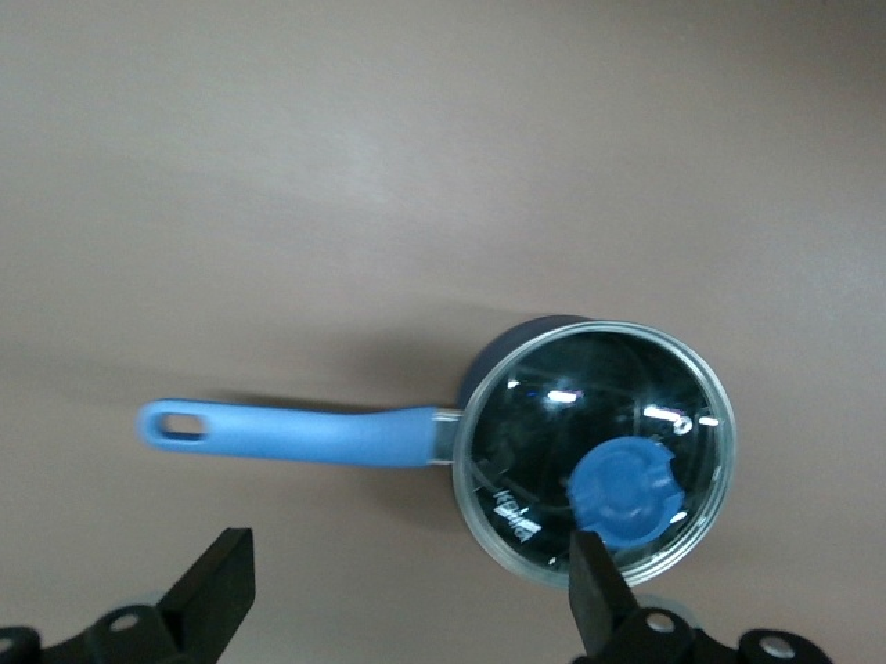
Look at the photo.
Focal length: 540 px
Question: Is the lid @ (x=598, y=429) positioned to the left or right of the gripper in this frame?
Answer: right

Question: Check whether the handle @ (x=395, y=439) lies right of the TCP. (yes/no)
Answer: no

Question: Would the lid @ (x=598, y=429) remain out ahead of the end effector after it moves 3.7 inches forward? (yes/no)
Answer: yes

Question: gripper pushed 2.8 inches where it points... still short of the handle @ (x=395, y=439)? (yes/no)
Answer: yes

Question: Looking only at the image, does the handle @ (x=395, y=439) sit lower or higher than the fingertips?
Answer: higher

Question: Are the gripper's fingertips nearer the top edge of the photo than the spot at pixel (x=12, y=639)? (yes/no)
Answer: yes

